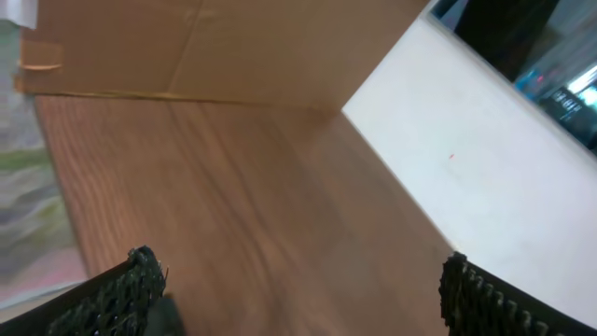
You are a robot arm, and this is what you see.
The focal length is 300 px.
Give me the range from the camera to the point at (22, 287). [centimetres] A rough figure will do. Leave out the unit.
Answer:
30
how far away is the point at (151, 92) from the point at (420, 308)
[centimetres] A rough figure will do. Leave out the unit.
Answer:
66
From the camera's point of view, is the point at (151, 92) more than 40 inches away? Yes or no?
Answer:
No
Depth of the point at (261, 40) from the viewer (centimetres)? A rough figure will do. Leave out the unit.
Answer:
59
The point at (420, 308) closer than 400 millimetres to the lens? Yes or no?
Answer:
No
